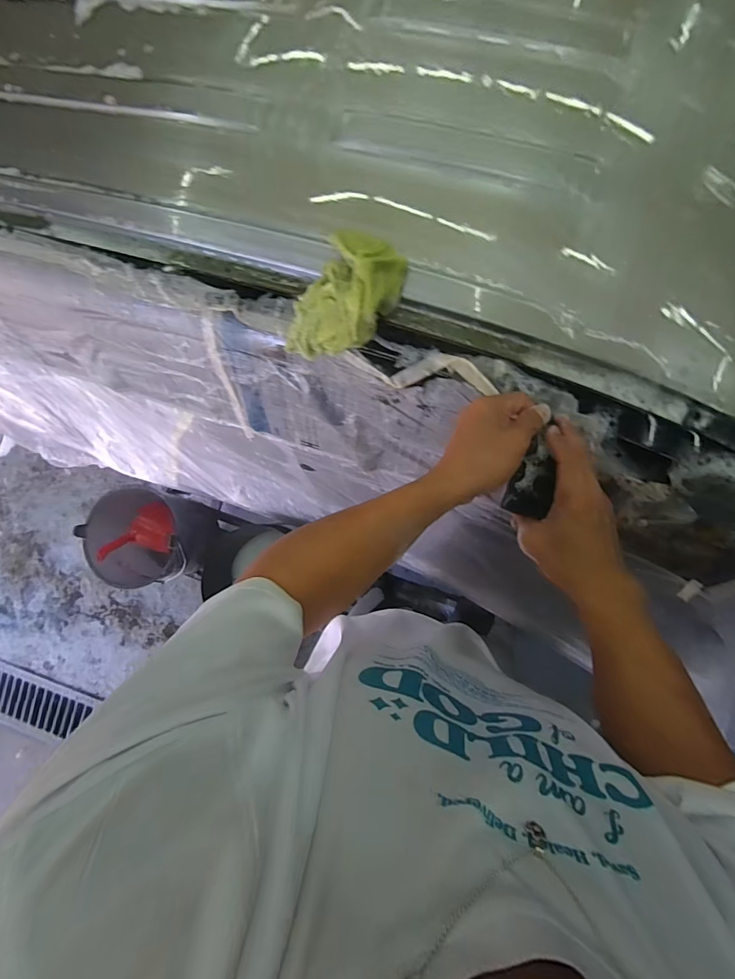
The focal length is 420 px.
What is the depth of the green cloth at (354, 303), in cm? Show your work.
Opposite edges: (380, 240), (310, 359)
Actual span ≈ 16.3 cm
Apparent span = sqrt((380 - 310)^2 + (359 - 240)^2) = 138 px
Depth = focal length * actual span / apparent span = 420 * 16.3 / 138 = 49.6 cm
